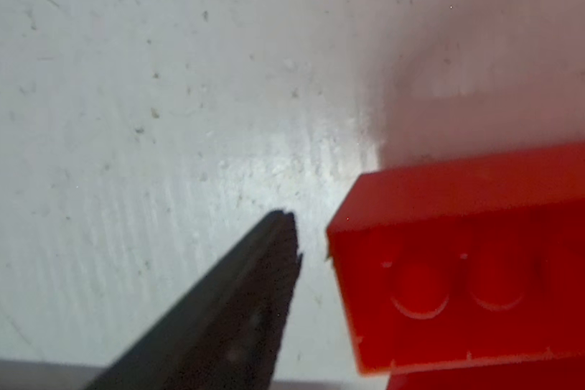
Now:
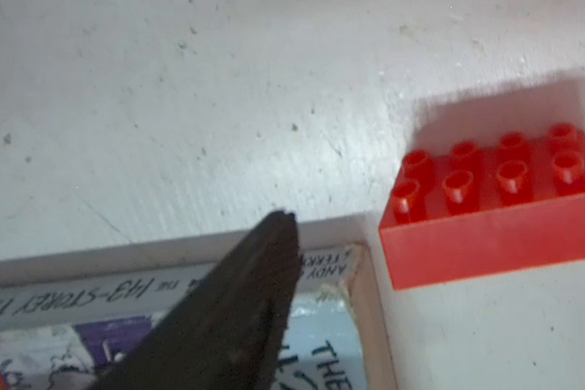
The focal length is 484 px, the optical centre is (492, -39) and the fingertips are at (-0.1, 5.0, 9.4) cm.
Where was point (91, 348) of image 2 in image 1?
out of view
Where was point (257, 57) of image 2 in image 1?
[230, 161]
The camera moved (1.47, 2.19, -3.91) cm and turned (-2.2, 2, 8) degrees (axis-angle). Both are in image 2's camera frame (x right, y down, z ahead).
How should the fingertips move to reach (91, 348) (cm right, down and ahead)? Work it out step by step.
Same point in image 1: out of view, so can't triangulate
Depth by eye ≈ 15.9 cm
Right of the camera ≈ -13.2 cm
Down from the camera ≈ 12.0 cm
Offset = (right, down, depth) − fingertips = (-13.2, 12.0, 15.9) − (-0.1, 5.0, 9.4) = (-13.1, 7.0, 6.5) cm
Would closing now pinch that exact spot? no
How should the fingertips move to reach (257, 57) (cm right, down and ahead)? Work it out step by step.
Same point in image 1: (230, 161)
Lens distortion: small
Corrected for the turn = (230, 161) rotated by (2.2, -2, -8) degrees = (242, 179)
Shift in y = 179 − 57 = 122 px
Pixels from centre = 179 − (-39) = 218 px
Depth = (focal length × move down − pixels from centre × move ahead) / shift = (484 × 2.19 − 218 × (-3.91)) / 122 = (1059.96 − (-852.38)) / 122 = 1912.34 / 122 = 15.7 cm
Right of the camera ≈ -7.6 cm
Down from the camera ≈ 2.9 cm
Offset = (right, down, depth) − fingertips = (-7.6, 2.9, 15.7) − (-0.1, 5.0, 9.4) = (-7.5, -2.1, 6.3) cm
Would closing now pinch that exact spot? no
